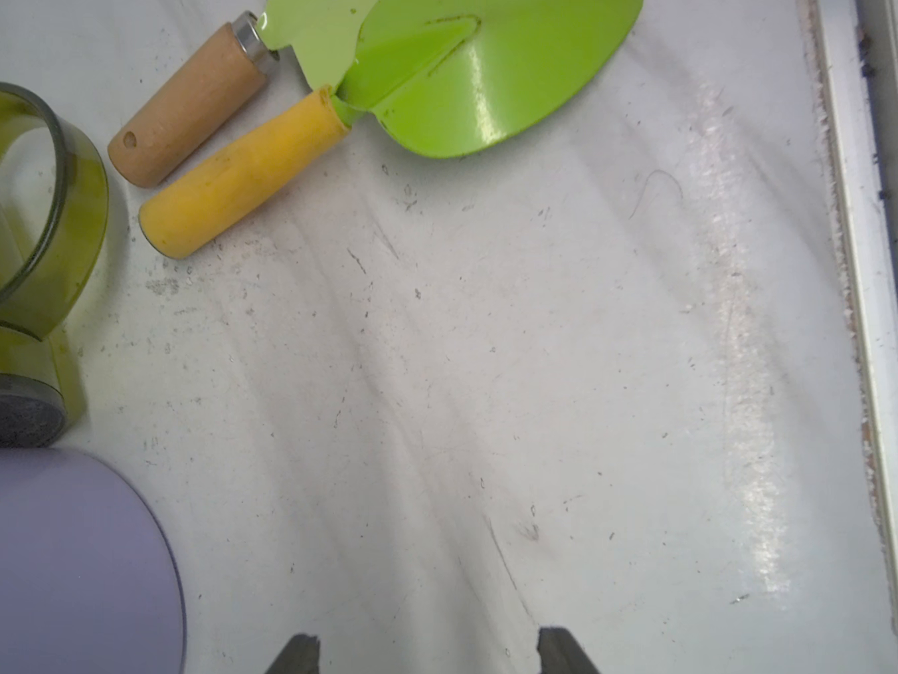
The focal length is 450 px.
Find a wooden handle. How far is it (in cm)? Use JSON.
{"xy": [202, 204], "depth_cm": 17.6}
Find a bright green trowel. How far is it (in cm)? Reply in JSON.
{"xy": [463, 66], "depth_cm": 15.1}
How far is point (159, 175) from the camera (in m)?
0.204
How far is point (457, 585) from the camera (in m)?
0.177
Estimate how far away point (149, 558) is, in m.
0.201
